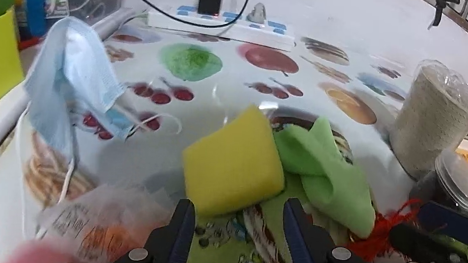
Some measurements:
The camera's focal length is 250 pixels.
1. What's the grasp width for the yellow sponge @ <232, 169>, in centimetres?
Approximately 6 cm.
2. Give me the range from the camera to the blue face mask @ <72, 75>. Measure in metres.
Close to 0.16 m.
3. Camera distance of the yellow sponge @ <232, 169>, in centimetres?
I'd estimate 14 cm.
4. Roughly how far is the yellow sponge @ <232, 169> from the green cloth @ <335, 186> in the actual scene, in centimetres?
Close to 6 cm.
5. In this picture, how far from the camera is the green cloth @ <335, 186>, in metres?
Its depth is about 0.13 m.
